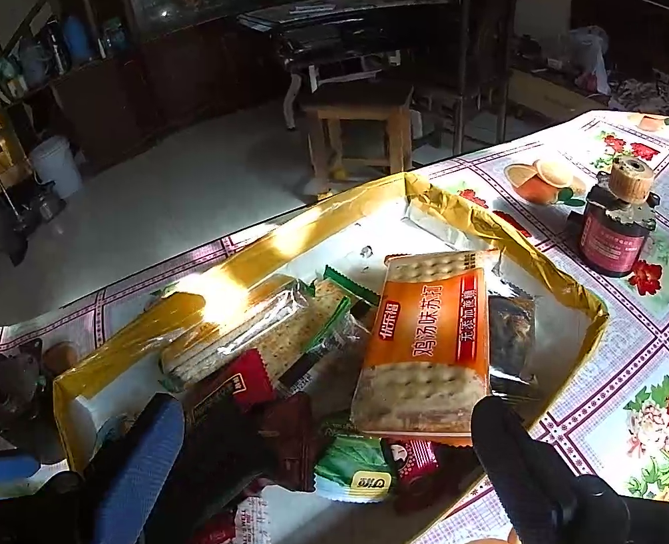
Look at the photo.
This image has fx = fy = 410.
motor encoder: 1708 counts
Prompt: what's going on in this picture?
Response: a gripper is reaching over a yellow-edged box of packaged snacks on a patterned tablecloth, with a wooden stool and other furniture in the room behind.

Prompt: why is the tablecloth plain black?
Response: it isn't plain black, it's a light cloth with flowers, fruit and checked bands on it.

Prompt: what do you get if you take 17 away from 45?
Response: you get 28.

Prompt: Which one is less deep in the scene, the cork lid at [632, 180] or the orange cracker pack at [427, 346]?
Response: orange cracker pack

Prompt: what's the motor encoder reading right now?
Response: the motor encoder reads 1708 counts.

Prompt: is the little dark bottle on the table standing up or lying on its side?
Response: it's standing upright.

